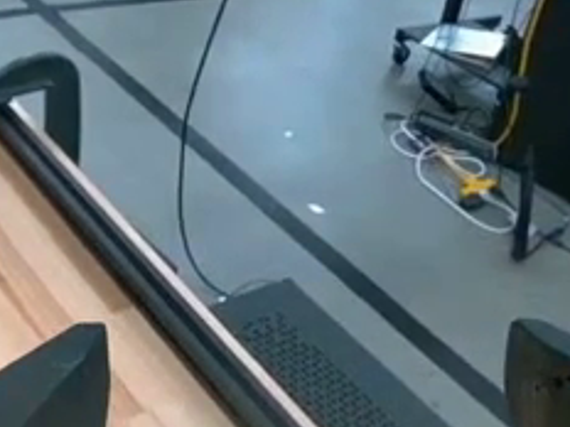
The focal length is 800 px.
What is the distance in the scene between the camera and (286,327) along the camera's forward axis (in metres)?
0.761

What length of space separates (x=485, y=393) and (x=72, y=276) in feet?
4.487

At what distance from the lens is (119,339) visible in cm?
47.7

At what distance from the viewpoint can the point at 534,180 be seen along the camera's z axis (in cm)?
243.5

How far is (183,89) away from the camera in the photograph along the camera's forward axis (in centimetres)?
267.9

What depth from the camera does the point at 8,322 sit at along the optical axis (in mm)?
470

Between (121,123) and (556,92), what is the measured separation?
1.280m

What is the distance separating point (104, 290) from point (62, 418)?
0.442 meters

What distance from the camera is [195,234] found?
2017 mm

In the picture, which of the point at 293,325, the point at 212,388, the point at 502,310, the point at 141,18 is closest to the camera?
the point at 212,388

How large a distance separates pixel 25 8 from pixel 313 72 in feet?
3.759

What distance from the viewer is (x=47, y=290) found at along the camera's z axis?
1.645ft

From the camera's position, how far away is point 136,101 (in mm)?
2555

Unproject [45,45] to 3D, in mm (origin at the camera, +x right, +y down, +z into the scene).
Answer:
(-860, -601, 2792)

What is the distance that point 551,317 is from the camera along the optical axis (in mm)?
1966

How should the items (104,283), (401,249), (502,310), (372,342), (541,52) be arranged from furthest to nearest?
1. (541,52)
2. (401,249)
3. (502,310)
4. (372,342)
5. (104,283)

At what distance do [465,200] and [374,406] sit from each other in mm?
1715

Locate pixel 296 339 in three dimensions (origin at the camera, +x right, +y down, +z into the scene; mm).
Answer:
(9, 119, 747)

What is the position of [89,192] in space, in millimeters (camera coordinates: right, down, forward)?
(-142, -15, 569)

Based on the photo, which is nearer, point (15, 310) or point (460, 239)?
point (15, 310)

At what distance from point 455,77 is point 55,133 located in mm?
2404

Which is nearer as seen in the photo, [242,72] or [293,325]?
[293,325]

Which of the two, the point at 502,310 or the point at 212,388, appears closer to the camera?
the point at 212,388
